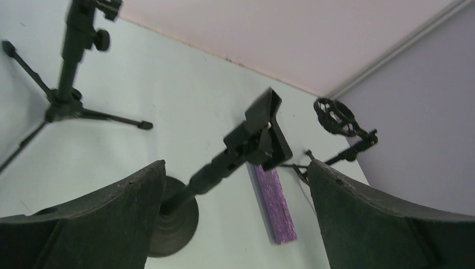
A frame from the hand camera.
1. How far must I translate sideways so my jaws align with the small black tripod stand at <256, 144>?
right by 15 mm
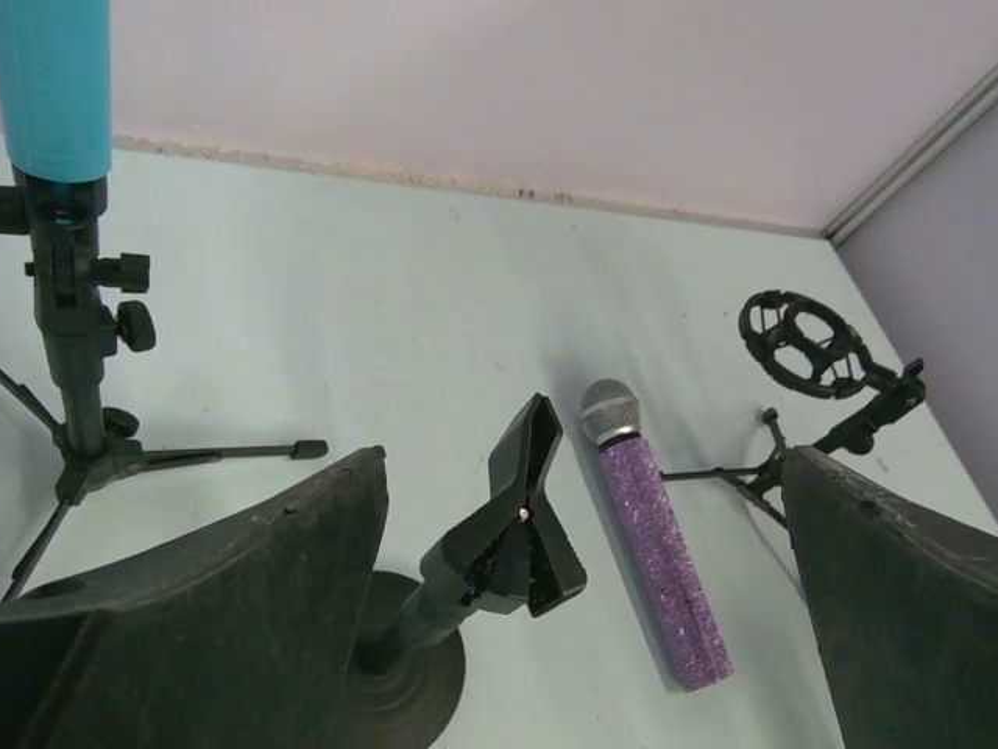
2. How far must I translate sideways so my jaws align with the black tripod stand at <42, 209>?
left by 199 mm
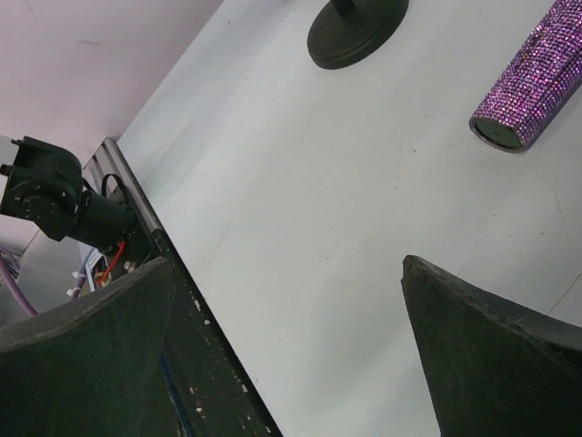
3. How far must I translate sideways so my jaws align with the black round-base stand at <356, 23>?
right by 66 mm
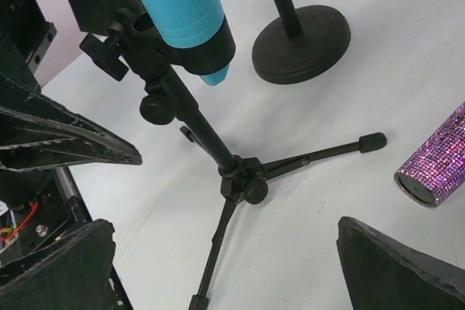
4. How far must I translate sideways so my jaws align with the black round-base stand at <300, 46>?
right by 79 mm
